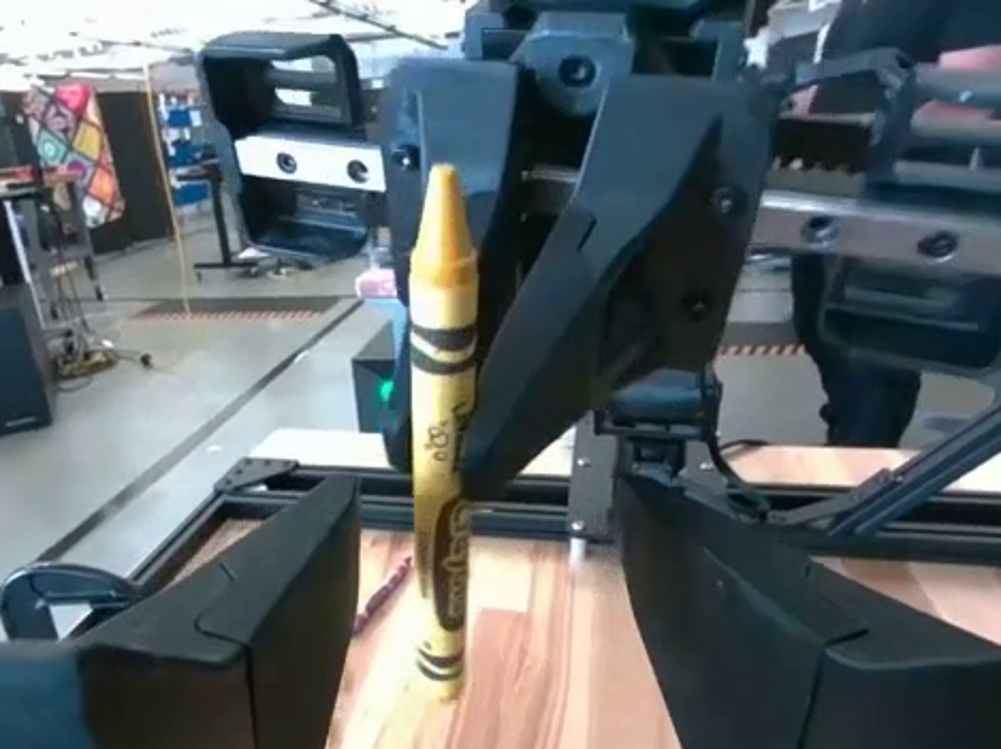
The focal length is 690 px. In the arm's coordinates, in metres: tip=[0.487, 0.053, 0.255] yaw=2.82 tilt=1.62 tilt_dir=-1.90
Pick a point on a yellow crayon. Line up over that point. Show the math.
Yellow crayon: pixel (438, 427)
Spot straight below the gripper: (499, 510)
Gap right in the picture ≈ -0.008 m
Gap up in the picture ≈ -0.012 m (measured parallel to the ground, though from here the point appears above the landing spot)
Picture right, in the arm's axes = (cos(yaw), sin(yaw)) = (cos(2.82), sin(2.82)) = (-0.949, 0.316)
Picture up, in the arm's axes = (-sin(yaw), cos(yaw)) = (-0.316, -0.949)
Move = gap right · picture right + gap up · picture up = -0.008 · (-0.949, 0.316) + (-0.012) · (-0.316, -0.949) = (0.011, 0.009) m
Target = tip + move = (0.487, 0.053) + (0.011, 0.009) = (0.498, 0.062) m
Length of the move = √(0.011² + 0.009²) = 0.014 m
Lined up to begin with (within 0.02 m)? 0.014 < 0.02, so yes
